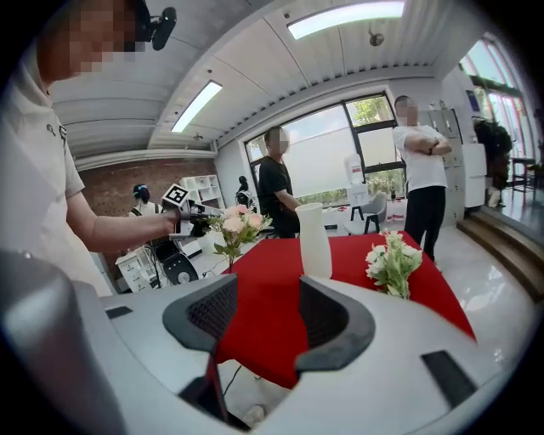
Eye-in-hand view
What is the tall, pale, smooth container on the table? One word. Vase
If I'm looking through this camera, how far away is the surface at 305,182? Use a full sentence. The image puts the surface at 305,182 at a depth of 297.9 cm.
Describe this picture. Gripper jaws face a red-covered table with a white vase and flowers, while a person on the left holds a device and two others stand in the background of a bright room.
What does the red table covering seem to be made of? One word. Fabric
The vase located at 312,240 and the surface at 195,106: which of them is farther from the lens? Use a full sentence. Given the vase located at 312,240 and the surface at 195,106, the farther one from the lens is the surface at 195,106.
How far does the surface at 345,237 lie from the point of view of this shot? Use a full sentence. In this image, the depth of the surface at 345,237 is roughly 59.1 cm.
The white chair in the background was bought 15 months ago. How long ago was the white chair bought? The white chair was bought 15 months ago.
